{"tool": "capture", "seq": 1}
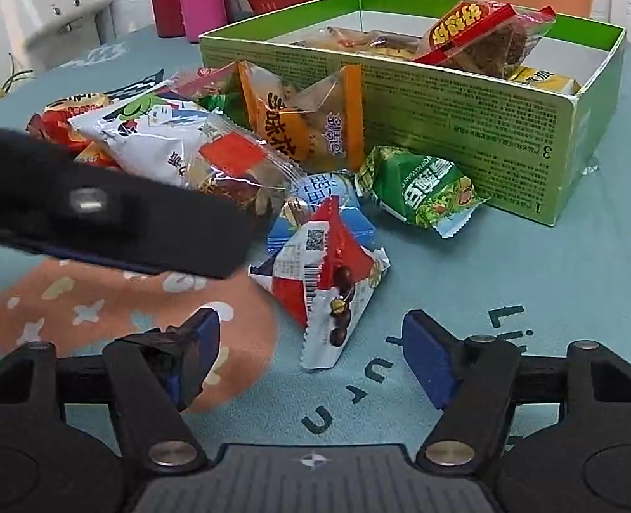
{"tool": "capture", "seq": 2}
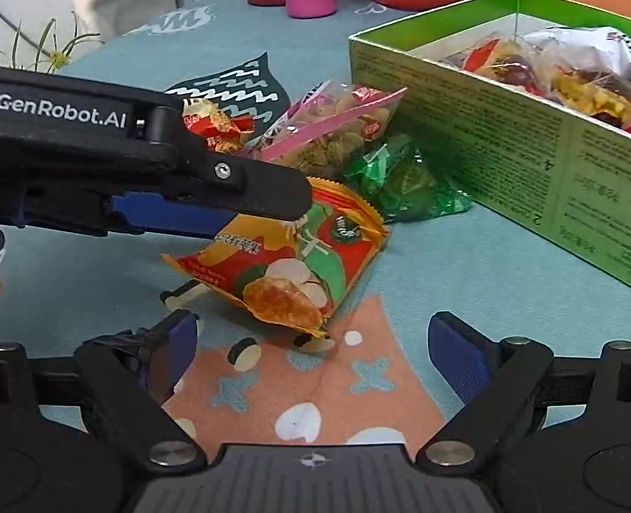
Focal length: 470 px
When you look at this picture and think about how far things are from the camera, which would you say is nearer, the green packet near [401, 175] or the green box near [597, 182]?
The green box
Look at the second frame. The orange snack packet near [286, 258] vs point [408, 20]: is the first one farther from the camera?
No
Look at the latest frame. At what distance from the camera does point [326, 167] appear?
23.6 centimetres
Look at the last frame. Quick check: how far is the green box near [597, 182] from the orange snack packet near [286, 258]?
13.0 centimetres
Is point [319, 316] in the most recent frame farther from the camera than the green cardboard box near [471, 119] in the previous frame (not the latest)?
No
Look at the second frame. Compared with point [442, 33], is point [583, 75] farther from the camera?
No
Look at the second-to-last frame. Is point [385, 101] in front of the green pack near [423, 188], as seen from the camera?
No
